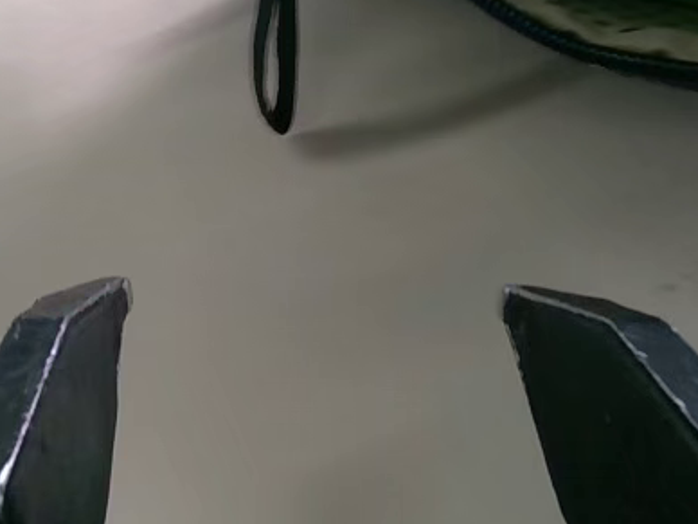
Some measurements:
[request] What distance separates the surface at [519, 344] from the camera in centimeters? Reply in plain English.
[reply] The surface at [519, 344] is at a depth of 10.0 cm.
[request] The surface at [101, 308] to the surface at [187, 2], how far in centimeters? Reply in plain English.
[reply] A string stretched from the surface at [101, 308] to the surface at [187, 2] would measure 17.7 cm.
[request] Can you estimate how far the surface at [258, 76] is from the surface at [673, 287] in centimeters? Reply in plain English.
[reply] A straight line from the surface at [673, 287] to the surface at [258, 76] would be 11.1 cm long.
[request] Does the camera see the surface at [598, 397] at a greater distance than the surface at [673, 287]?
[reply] nope
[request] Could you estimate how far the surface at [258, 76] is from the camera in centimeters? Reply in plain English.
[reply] In camera coordinates, the surface at [258, 76] has a depth of 18.6 cm.
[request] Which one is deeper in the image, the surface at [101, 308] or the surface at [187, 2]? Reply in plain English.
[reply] In this photo, of the surface at [187, 2] and the surface at [101, 308], the more distant one is the surface at [187, 2].
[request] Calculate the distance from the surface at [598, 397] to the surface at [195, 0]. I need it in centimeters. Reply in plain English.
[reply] The straight-line distance between the surface at [598, 397] and the surface at [195, 0] is 19.7 cm.
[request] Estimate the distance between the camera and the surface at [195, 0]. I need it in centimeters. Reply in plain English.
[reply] The surface at [195, 0] sits 23.0 cm from the camera.
